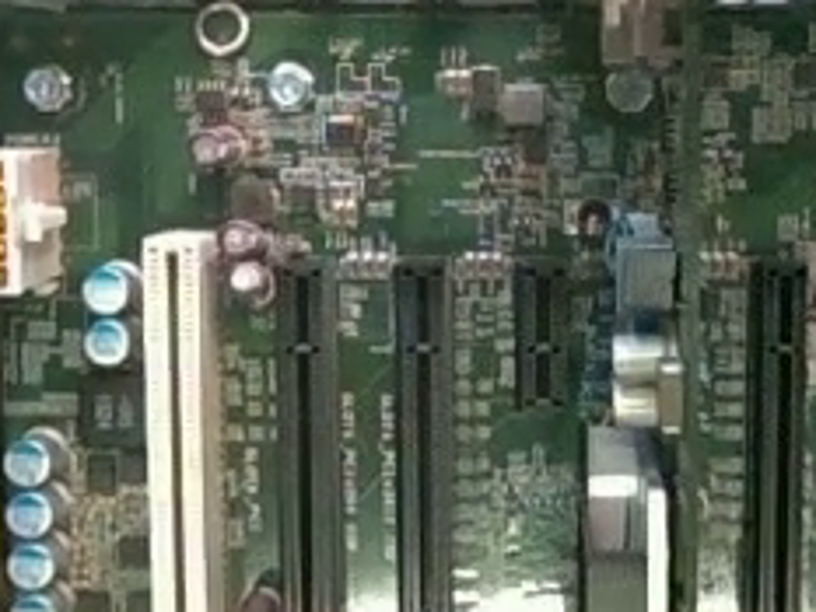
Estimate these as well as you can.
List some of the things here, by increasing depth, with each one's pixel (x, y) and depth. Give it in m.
blue silver capacitor: [110, 288]; 0.233 m
blue silver capacitor: [106, 344]; 0.234 m
blue silver capacitor: [40, 456]; 0.234 m
blue silver capacitor: [33, 564]; 0.235 m
black memory slot: [537, 292]; 0.237 m

